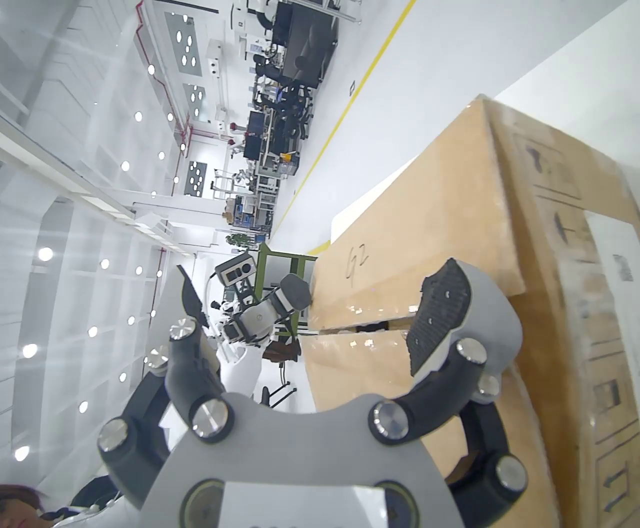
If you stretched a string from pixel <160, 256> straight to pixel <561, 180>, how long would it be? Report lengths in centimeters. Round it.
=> Roughly 790 cm.
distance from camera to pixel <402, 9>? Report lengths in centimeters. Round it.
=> Roughly 161 cm.
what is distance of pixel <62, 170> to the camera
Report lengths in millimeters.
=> Roughly 3337 mm.
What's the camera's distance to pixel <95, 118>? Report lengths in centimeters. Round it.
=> Roughly 377 cm.
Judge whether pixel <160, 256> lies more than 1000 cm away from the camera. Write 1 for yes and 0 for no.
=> 0
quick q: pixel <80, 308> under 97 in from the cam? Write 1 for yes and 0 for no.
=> 0
